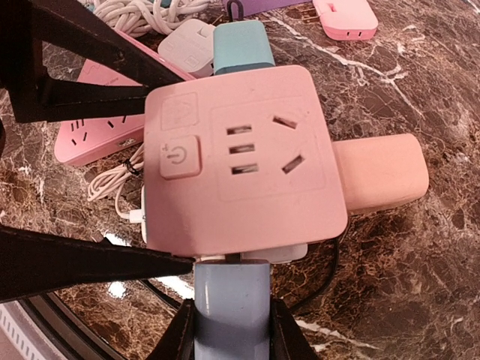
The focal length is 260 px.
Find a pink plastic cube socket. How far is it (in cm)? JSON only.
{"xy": [242, 178], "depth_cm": 7.1}
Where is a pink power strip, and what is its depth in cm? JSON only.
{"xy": [85, 140], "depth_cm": 19.2}
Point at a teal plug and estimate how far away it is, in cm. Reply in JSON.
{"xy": [242, 49], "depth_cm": 10.0}
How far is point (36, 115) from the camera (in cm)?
8.8
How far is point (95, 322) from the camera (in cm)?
18.8
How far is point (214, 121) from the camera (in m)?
0.077
